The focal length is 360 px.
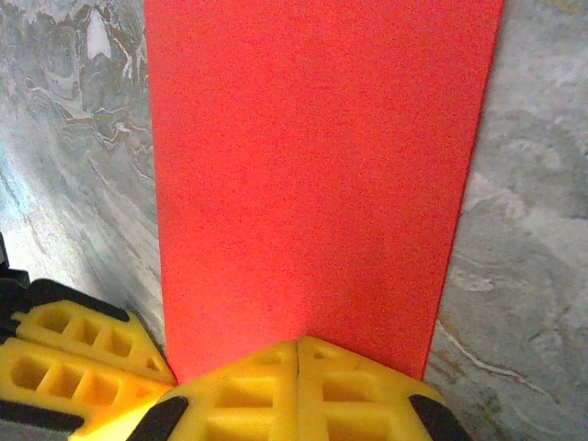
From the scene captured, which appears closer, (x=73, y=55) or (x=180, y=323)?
(x=180, y=323)

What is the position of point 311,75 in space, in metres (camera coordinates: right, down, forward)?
(0.004, -0.032, 0.079)

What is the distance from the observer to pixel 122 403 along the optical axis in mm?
125

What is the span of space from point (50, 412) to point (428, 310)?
0.386 ft

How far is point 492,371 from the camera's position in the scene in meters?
0.065

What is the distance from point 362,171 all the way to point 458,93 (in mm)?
23

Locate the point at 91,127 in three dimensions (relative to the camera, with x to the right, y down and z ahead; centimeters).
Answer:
(-9.1, -4.2, 15.8)

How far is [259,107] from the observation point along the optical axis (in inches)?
3.56

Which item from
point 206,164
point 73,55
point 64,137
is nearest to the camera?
point 206,164

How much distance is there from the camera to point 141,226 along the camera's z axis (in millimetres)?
143

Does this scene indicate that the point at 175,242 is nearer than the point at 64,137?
Yes

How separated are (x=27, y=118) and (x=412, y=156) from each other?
0.794 feet

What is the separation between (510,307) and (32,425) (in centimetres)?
13.2

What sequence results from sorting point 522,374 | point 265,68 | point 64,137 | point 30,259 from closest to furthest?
point 522,374, point 265,68, point 64,137, point 30,259

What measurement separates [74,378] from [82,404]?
0.012m

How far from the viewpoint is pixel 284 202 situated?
0.091 m

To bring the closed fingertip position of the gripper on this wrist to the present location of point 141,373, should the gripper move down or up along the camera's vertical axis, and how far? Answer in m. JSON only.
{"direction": "down", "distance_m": 0.023}

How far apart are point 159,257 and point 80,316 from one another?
3.9 cm

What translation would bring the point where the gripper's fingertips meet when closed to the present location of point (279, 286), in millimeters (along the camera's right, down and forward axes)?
(-5, -18, 4)

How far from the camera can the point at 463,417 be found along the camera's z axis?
0.070 metres

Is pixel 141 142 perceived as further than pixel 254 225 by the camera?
Yes

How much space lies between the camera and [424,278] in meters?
0.070

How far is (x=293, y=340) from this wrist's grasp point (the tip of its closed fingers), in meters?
0.008

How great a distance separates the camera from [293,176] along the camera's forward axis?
87mm

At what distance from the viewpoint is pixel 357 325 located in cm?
8.2

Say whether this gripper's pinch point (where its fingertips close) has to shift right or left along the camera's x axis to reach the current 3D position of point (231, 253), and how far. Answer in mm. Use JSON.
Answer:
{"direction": "left", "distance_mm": 20}

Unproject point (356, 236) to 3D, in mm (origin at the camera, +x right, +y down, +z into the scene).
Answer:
(13, 3, 78)
